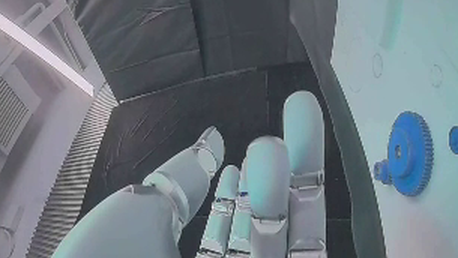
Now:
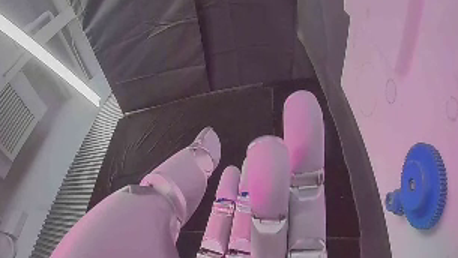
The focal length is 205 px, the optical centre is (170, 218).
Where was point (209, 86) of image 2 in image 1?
[203, 71]
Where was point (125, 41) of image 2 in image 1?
[118, 29]
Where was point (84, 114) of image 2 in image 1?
[78, 104]
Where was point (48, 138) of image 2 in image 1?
[43, 130]
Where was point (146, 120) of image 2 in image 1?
[140, 108]
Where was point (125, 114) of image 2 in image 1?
[119, 102]
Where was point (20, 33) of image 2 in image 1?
[12, 26]
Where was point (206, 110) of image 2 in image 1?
[200, 96]
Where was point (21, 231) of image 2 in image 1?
[18, 225]
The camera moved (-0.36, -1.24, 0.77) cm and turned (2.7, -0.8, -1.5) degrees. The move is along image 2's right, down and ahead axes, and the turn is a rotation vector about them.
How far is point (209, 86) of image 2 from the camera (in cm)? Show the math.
Same point in image 1: (203, 71)
Lens distortion: too large to triangulate
Estimated depth ≈ 125.1 cm
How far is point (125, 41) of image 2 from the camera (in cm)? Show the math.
Same point in image 1: (118, 29)
Lens distortion: too large to triangulate
Estimated depth ≈ 113.9 cm
